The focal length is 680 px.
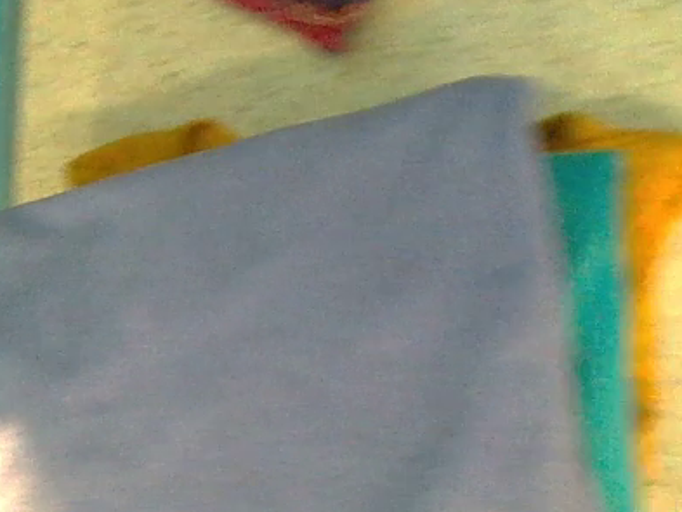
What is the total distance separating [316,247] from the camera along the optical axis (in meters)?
0.197

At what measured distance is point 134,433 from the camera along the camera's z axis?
0.189 metres

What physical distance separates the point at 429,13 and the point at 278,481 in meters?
0.188

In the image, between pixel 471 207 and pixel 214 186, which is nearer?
pixel 471 207

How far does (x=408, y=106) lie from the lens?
0.203 meters

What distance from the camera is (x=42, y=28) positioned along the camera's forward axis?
1.112 feet

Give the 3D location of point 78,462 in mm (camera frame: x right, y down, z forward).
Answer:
(-76, 60, 187)

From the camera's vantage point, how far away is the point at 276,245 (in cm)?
20.1

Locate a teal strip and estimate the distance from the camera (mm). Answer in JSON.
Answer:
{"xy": [592, 323], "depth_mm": 182}

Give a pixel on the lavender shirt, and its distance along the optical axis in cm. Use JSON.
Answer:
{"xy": [252, 410], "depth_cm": 18.7}

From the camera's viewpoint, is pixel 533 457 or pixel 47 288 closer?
pixel 533 457

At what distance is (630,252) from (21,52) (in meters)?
0.303

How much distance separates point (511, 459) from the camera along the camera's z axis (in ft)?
0.549

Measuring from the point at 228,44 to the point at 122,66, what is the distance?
0.188ft

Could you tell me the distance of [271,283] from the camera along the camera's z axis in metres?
0.198

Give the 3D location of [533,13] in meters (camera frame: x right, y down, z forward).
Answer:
(0.070, -0.088, 0.259)

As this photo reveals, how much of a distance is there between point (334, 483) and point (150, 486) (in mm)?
53

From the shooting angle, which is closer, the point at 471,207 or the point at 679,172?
the point at 471,207

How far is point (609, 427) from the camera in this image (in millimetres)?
181
